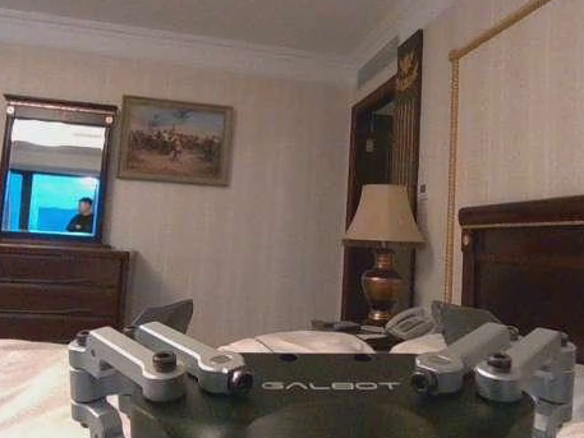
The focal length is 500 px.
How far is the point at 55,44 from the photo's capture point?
134.33 inches

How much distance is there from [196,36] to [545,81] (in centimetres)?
256.4

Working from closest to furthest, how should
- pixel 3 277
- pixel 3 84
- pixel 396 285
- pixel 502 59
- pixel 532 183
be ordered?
pixel 532 183
pixel 502 59
pixel 396 285
pixel 3 277
pixel 3 84

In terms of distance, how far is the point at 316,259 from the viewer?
382.3 centimetres

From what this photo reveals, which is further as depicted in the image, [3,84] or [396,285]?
[3,84]

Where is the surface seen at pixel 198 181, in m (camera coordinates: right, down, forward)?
(-0.677, -0.273, 3.632)

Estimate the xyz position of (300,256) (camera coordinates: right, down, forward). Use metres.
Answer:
(0.069, 0.276, 3.797)

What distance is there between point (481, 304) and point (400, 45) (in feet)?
5.78

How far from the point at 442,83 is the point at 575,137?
39.69 inches

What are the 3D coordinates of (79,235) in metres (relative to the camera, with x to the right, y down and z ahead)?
(-1.447, 0.112, 3.405)

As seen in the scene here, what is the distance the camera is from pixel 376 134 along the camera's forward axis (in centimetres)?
375.1

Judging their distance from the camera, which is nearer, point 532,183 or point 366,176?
point 532,183

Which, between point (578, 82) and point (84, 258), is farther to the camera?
point (84, 258)

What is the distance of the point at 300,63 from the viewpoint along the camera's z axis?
386.6 centimetres

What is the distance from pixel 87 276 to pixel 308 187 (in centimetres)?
169.9

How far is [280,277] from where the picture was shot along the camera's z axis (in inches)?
147.65

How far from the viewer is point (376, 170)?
3709mm

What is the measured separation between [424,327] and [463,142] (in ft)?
2.86

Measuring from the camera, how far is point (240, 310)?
3.67 metres

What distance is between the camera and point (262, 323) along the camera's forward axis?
12.142ft

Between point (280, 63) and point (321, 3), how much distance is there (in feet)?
2.64

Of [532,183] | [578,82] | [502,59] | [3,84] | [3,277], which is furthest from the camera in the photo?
[3,84]

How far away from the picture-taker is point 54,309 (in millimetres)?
2943
